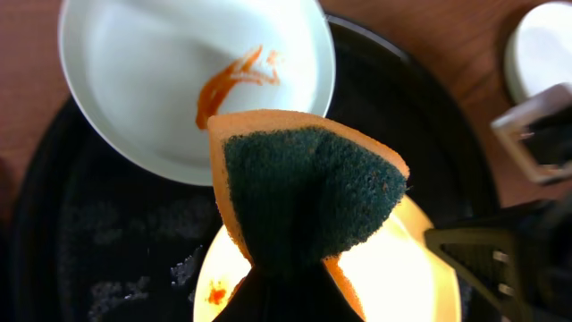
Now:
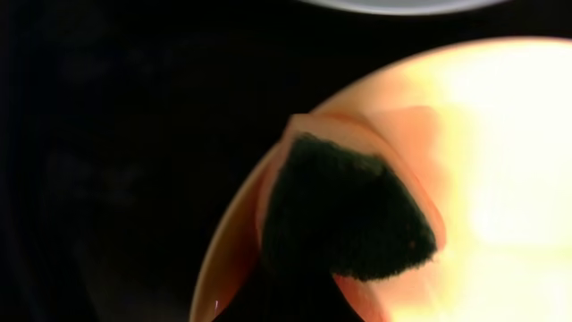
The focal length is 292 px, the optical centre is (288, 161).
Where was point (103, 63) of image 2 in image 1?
[127, 197]
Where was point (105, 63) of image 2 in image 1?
[128, 196]
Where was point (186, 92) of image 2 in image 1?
[167, 208]
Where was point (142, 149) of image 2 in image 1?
[144, 237]
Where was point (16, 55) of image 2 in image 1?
[83, 194]
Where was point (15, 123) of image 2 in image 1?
[76, 228]
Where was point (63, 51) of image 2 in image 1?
[107, 191]
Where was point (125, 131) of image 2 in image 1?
[136, 228]
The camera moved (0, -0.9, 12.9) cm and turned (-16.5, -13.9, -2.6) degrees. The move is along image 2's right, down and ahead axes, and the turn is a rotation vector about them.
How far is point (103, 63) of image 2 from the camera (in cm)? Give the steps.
Same point in image 1: (127, 197)
Lens distortion: small
With the camera's turn undone = (127, 197) rotated by (16.5, 13.9, 2.6) degrees = (210, 107)
Disparity in x = 210 - 103 = 107 px
Pixels from centre = 210 - 288 = -78 px
Depth = (focal length * move right - pixels from centre * move ahead) / disparity = (292 * 0 - (-78) * 12.9) / 107 = (0 - (-1006.2)) / 107 = 1006.2 / 107 = 9.4 cm
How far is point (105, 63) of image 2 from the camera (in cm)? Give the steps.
Same point in image 1: (128, 196)
Lens distortion: small
With the camera's turn undone = (128, 196) rotated by (16.5, 13.9, 2.6) degrees = (211, 106)
Disparity in x = 211 - 105 = 106 px
Pixels from centre = 211 - 288 = -77 px
Depth = (focal length * move right - pixels from centre * move ahead) / disparity = (292 * 0 - (-77) * 12.9) / 106 = (0 - (-993.3)) / 106 = 993.3 / 106 = 9.4 cm
